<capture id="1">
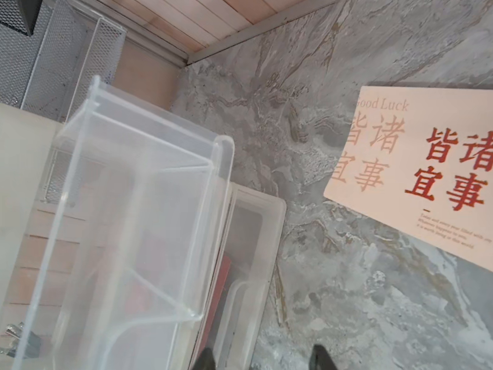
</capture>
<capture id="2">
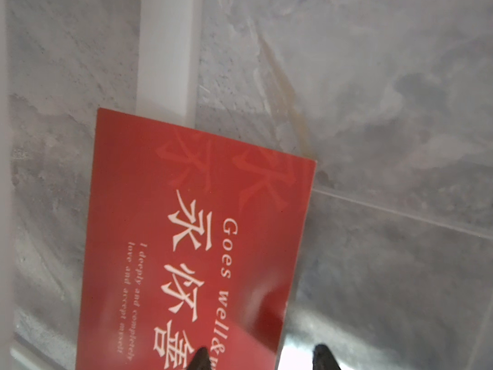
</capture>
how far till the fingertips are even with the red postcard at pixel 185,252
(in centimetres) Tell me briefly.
Still 3.5 centimeters.
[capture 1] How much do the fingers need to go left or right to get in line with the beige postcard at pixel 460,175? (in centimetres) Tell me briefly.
Close to 11.8 centimeters to the right.
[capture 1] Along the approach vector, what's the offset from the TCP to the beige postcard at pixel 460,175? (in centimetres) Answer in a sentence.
It's 11.0 centimeters.
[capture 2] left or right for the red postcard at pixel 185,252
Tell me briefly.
My answer: left.
